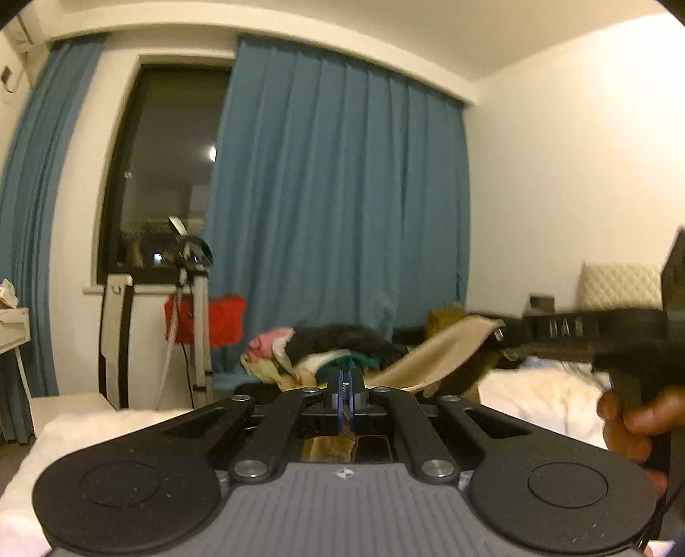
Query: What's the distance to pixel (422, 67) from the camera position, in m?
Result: 1.85 metres
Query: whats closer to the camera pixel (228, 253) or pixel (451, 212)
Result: pixel (228, 253)
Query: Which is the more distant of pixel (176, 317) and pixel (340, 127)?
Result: pixel (340, 127)
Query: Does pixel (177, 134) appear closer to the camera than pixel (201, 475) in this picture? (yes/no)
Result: no
